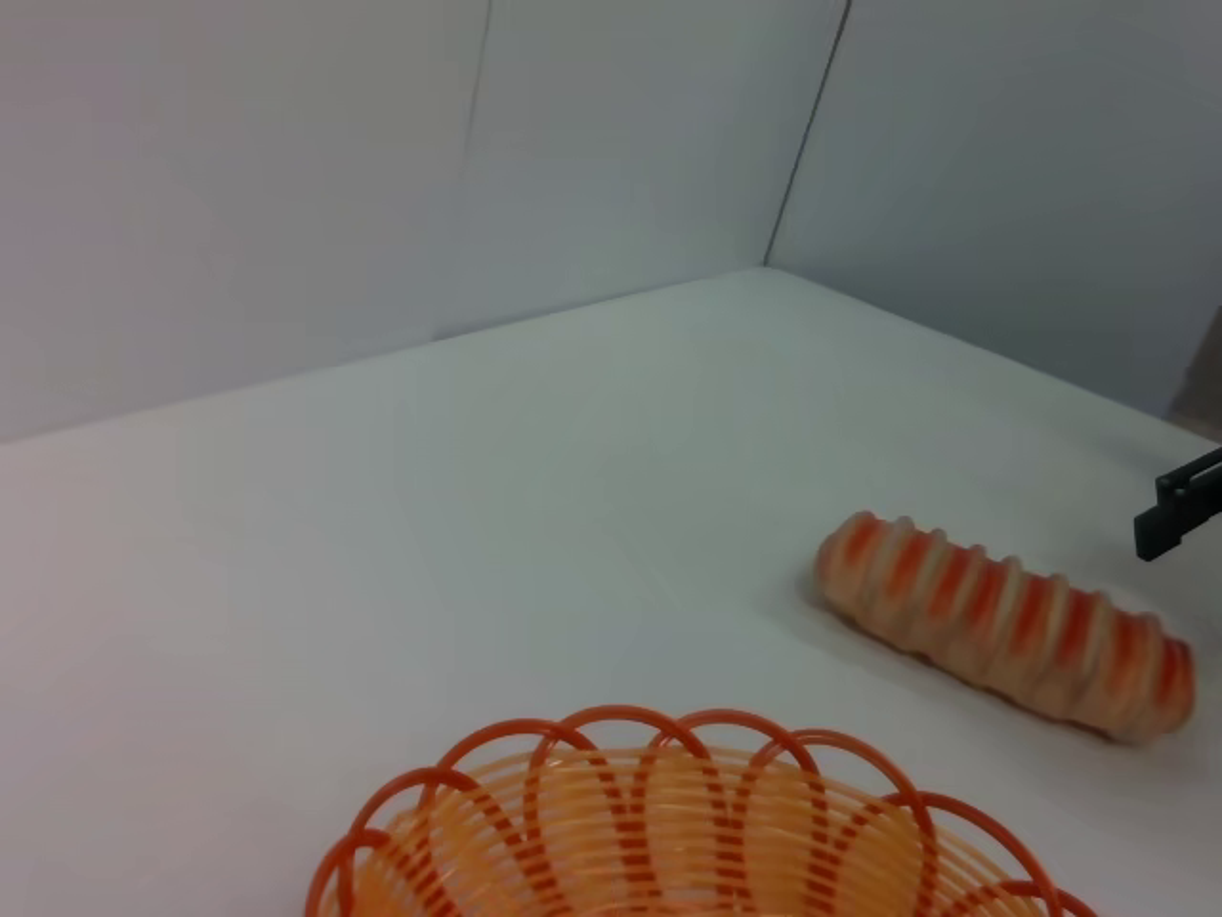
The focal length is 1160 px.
Input: is the bread more than 0.02 metres across
a) No b) Yes
Output: b)
Input: Taking the bread as the fixed target, in which direction, right or left, must the basket located at 569,826 travel within the frame?
a) right b) left
Output: a)
Input: Up or down: where is the bread in the image relative to the basket located at 569,826?
a) up b) down
Output: a)
